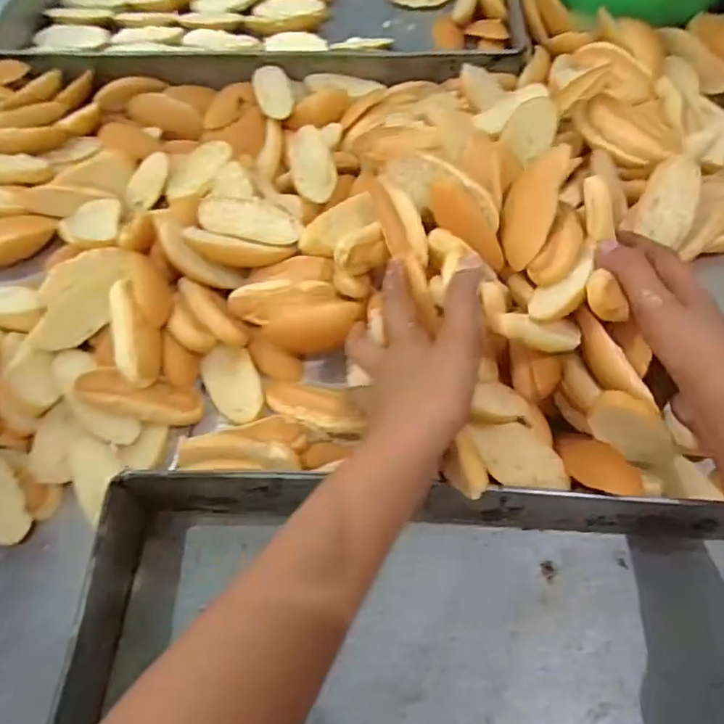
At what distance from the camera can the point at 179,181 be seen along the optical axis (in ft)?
1.871

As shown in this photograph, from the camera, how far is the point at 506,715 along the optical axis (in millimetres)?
369

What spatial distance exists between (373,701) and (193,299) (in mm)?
330

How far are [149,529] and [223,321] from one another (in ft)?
0.556

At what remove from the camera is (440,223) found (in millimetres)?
422

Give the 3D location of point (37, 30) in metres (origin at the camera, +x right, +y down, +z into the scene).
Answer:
(-0.411, -0.419, 0.731)

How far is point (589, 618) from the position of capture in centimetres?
39.0

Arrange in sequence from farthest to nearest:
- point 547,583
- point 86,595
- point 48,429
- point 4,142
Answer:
1. point 4,142
2. point 48,429
3. point 547,583
4. point 86,595

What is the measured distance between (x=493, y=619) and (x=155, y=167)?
1.648 ft

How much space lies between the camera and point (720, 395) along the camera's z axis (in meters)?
0.325

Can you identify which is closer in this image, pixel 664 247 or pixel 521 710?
pixel 521 710

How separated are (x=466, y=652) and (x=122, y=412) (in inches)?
11.93

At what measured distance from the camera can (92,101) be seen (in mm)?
630

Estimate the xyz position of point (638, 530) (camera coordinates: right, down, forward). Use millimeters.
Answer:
(196, 120, 411)

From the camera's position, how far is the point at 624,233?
429mm

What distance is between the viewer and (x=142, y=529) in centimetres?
42.3

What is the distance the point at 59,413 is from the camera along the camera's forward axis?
448 millimetres

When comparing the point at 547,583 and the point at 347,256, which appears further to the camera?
the point at 347,256

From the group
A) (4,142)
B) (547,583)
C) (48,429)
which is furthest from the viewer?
(4,142)

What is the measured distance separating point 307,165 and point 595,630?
0.446 metres

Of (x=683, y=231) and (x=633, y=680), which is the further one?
(x=683, y=231)

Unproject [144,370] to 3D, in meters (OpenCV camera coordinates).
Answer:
(-0.168, 0.006, 0.445)

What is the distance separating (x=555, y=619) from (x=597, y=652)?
0.031 metres
